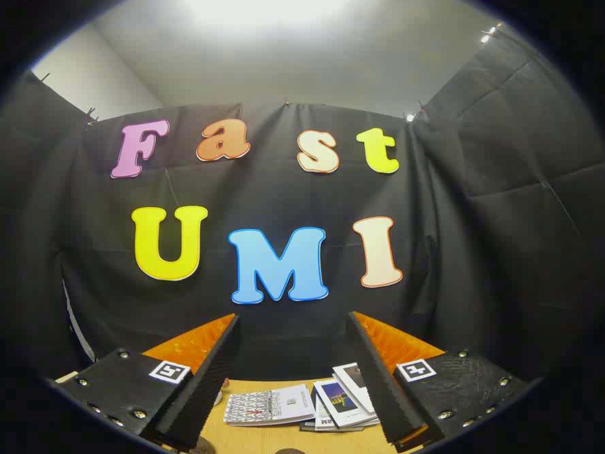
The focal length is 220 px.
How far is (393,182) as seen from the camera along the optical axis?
91.4cm

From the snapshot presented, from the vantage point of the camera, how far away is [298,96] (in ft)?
6.932

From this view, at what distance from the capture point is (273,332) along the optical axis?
2.331 ft

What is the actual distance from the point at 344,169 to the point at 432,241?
1.617 ft

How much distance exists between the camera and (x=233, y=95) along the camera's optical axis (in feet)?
6.999

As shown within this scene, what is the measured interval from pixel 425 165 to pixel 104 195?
1517 millimetres

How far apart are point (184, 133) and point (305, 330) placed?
108.6 cm

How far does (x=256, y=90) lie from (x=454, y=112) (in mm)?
2167

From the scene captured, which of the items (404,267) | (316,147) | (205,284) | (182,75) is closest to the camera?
(205,284)

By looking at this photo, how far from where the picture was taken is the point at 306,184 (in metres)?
0.857

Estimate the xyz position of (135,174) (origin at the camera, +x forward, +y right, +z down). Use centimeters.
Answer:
(75.8, -73.4, -26.8)

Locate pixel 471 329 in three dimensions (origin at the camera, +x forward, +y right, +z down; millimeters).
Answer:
(517, 579, 394)

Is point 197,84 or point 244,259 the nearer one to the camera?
point 244,259

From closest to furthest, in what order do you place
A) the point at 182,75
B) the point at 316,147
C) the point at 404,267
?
the point at 404,267 → the point at 316,147 → the point at 182,75

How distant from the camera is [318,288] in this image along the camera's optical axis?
0.767 metres

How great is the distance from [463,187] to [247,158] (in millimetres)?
864

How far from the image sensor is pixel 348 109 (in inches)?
39.89

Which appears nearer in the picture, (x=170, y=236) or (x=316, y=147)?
(x=170, y=236)

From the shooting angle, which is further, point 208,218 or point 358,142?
point 358,142

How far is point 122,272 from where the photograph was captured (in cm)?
67.1

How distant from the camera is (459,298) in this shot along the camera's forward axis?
0.606 metres

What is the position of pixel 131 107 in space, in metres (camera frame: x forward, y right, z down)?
(1.645, -1.988, -1.626)

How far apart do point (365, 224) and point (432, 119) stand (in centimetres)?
76.7
